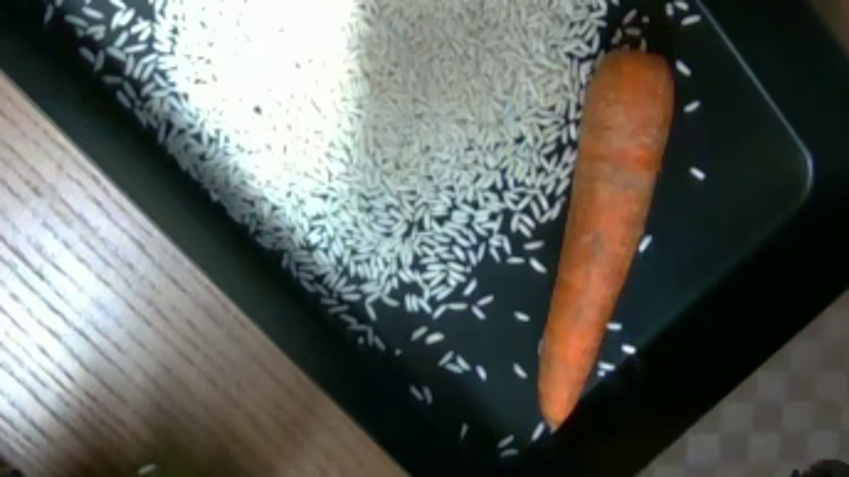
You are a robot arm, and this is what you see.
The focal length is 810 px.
Operator: Wider than 4 centimetres? I mean the carrot at pixel (603,236). Reply YES or NO.
Robot: NO
Operator: How long is the carrot at pixel (603,236) at its longest point (cm)? Roughly is fine.
Robot: 12
Operator: the depth at the black tray at pixel (773,248) (cm)? Roughly is fine.
Robot: 29
Operator: If I'm looking through this camera, how far away is the carrot at pixel (603,236) (cm)? Roughly is fine.
Robot: 26
